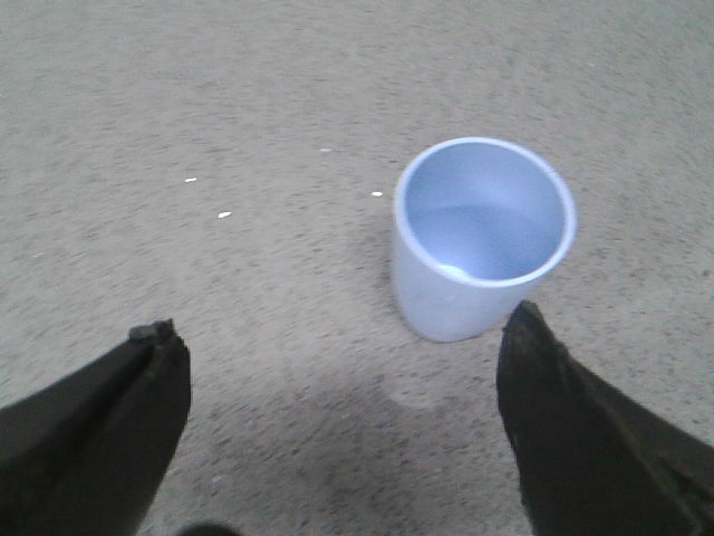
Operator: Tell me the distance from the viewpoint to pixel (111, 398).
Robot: ~3.2 inches
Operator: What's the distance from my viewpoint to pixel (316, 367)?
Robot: ~12.3 inches
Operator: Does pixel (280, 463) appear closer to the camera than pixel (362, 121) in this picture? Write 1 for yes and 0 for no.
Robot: 1
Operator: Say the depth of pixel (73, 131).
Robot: ~15.7 inches
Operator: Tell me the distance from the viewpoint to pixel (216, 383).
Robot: ~12.1 inches
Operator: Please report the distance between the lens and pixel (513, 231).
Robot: ~11.4 inches
